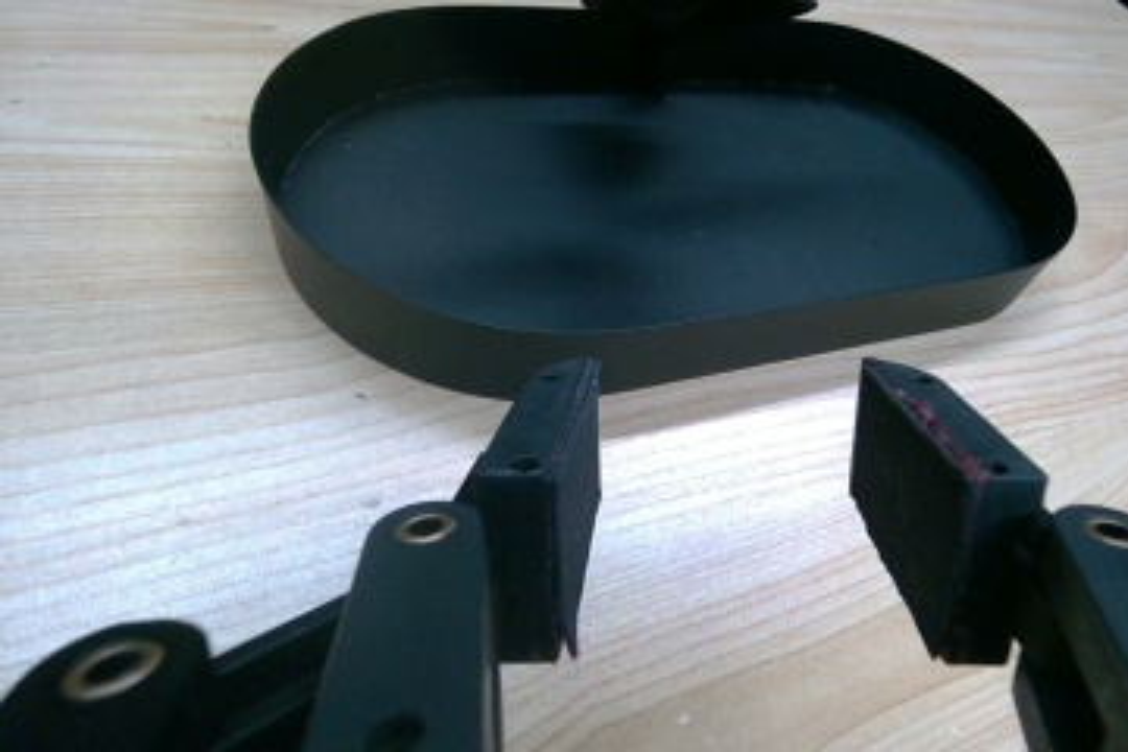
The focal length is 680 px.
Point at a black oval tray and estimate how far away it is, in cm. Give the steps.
Pixel: (750, 198)
Edge pixels: (271, 202), (1073, 202)
Apparent span = 1073 − 271 = 802 px
Physical span ≈ 29.3 cm
Distance from the camera = focal length × physical span ÷ apparent span = 680 × 29.3 ÷ 802 = 24.8 cm
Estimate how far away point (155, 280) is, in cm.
18.0
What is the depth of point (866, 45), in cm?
31.1
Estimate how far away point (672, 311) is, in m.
0.216
